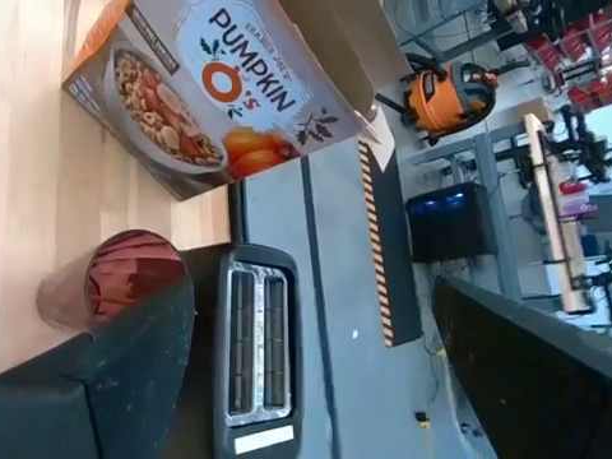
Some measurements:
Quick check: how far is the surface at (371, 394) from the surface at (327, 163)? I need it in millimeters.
1284 millimeters.

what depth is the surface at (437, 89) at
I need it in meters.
3.197 meters.

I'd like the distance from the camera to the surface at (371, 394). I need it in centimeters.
226.9 centimeters.

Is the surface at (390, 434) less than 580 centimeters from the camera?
Yes.

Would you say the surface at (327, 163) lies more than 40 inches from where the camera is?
Yes.

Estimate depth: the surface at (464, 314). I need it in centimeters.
9.3 centimeters.

